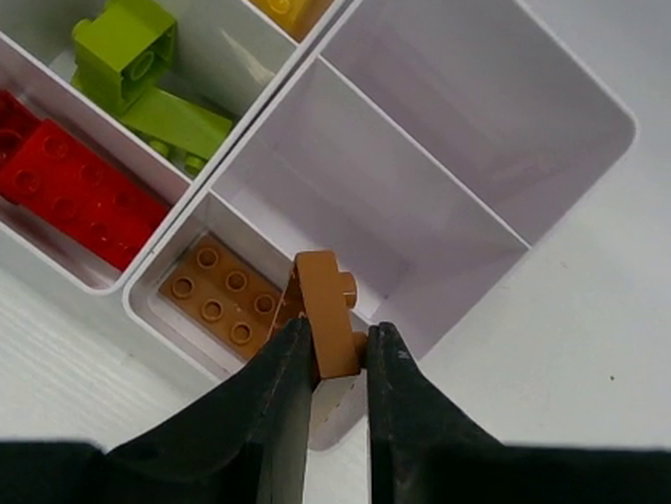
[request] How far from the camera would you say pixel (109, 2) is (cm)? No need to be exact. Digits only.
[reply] 23
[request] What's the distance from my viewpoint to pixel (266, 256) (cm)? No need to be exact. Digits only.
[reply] 23
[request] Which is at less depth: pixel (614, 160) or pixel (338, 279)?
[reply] pixel (338, 279)
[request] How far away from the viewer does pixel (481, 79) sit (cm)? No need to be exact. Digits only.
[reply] 22
